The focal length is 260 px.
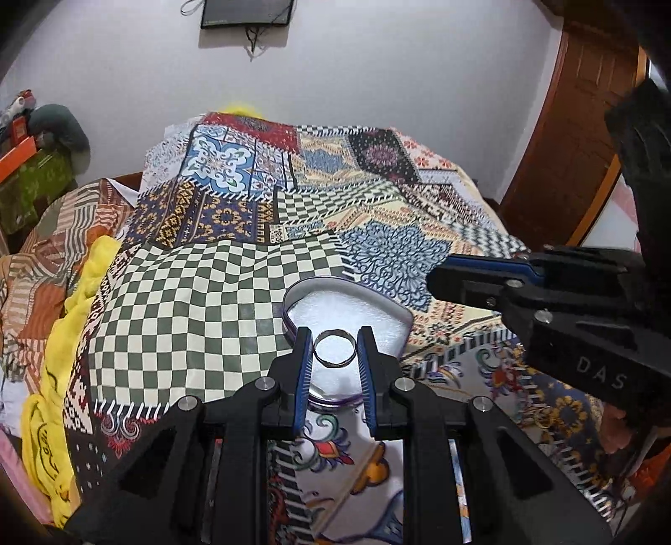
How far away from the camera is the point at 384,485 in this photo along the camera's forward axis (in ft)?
0.39

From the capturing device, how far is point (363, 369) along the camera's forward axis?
3.69 inches

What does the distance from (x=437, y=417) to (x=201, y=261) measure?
9.59 inches

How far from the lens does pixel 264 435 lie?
6.2 centimetres

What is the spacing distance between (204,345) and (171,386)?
4.4cm

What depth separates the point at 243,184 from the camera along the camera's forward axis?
38.8 cm

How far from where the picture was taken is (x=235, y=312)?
0.672 ft

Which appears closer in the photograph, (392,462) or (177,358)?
(392,462)

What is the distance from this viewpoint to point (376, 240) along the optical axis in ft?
0.94

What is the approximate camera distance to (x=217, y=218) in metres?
0.33

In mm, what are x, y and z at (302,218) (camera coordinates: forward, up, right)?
(361, 74, -47)

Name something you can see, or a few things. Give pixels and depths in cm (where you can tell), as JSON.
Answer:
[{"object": "wooden door", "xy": [575, 139]}, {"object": "patterned bedspread", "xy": [235, 268], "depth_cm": 24.7}, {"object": "plain silver ring", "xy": [334, 348]}, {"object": "yellow cloth", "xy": [79, 294]}, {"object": "heart-shaped box", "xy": [349, 310], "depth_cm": 20.4}]

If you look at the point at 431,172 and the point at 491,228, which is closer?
the point at 491,228

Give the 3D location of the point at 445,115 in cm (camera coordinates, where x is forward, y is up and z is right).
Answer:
(129.9, 97.0, 68.2)

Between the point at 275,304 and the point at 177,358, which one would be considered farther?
the point at 275,304

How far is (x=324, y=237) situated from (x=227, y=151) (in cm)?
27.2

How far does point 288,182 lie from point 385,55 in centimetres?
113.9

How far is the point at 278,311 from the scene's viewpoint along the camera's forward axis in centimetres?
21.6
